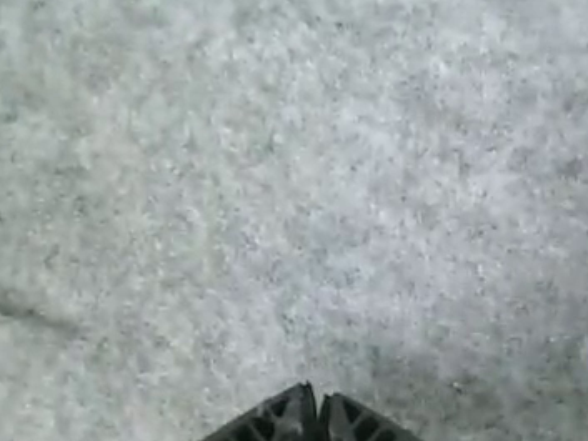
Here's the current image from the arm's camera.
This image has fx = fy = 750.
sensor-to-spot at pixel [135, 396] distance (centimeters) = 15
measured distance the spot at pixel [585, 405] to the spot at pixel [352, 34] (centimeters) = 10
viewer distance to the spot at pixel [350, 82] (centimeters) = 17
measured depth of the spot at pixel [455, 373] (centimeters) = 15
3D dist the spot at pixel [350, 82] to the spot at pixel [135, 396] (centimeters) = 8
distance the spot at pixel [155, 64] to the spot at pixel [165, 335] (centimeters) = 6
